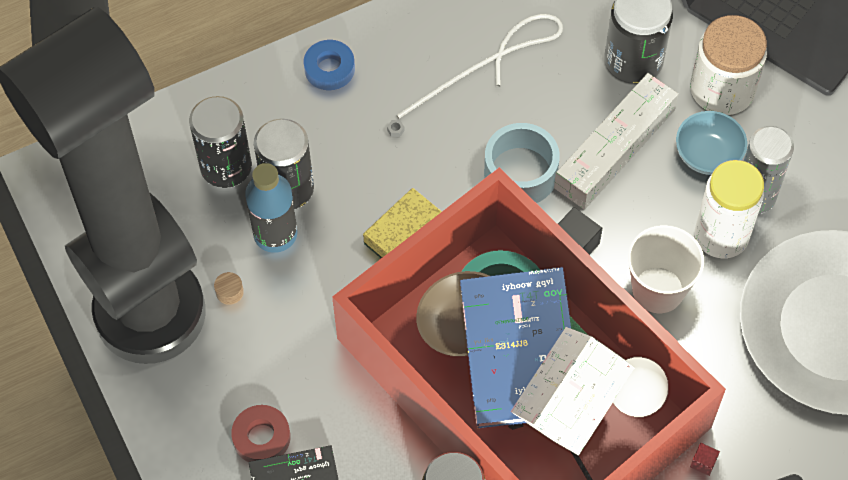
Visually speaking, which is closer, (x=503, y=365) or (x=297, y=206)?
(x=503, y=365)

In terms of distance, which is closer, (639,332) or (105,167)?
(105,167)

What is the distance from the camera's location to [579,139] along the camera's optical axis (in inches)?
91.59

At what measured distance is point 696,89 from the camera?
2326 mm

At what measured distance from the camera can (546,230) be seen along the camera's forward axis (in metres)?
2.141

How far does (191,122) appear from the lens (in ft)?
7.221

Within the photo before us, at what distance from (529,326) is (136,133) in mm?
599

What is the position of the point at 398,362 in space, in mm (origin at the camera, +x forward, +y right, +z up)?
(2056, -29, -139)

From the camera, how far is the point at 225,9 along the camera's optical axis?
320.3cm

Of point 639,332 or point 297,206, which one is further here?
point 297,206

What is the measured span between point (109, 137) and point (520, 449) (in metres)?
0.653

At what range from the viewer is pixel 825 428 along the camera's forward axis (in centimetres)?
214.4

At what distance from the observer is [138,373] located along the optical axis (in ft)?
7.159

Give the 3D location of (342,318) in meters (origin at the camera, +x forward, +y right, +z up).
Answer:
(2.119, -0.095, -0.092)

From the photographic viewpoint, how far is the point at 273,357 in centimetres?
219.0

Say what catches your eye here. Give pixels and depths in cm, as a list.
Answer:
- book [510,336]: 208.4 cm
- jar [638,38]: 226.8 cm

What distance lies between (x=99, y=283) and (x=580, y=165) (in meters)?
0.624

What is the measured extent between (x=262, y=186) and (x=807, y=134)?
71.3 cm
